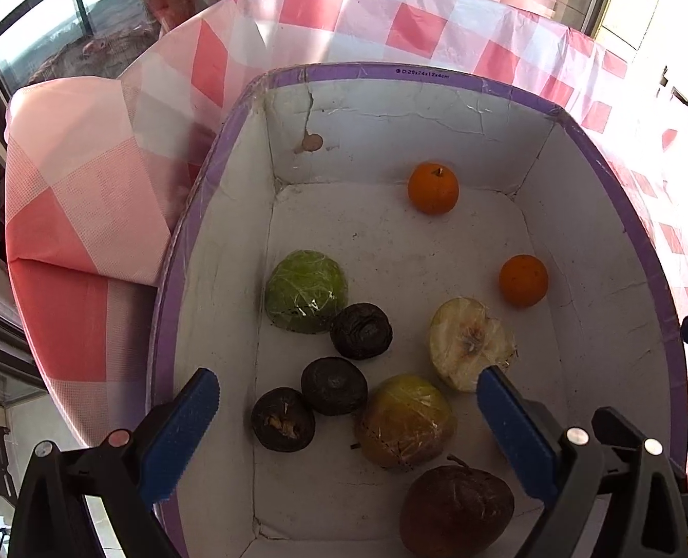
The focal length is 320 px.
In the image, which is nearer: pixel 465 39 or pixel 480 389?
pixel 480 389

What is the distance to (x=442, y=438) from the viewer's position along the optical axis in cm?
16.6

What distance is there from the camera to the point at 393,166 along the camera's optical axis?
266mm

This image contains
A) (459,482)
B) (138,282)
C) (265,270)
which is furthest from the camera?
(265,270)

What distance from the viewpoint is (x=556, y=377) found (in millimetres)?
202

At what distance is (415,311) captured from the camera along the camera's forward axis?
22.9 centimetres

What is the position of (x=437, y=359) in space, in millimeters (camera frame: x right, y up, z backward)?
(57, -49, -183)

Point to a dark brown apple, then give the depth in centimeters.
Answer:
(456, 513), 11.6 centimeters

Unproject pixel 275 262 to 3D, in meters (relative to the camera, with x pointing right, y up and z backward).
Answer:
(-0.053, 0.013, -0.243)

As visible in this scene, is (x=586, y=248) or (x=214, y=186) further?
(x=586, y=248)

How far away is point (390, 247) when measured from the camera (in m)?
0.252

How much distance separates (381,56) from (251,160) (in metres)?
0.203

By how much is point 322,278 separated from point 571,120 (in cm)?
22.8

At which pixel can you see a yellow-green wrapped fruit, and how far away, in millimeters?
[405, 423], 166 millimeters

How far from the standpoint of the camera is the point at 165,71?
0.120 meters

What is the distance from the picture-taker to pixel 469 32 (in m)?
0.250

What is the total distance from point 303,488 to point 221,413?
3.11 inches

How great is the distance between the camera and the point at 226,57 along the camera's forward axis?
0.645 ft

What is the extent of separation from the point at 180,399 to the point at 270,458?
12.4cm
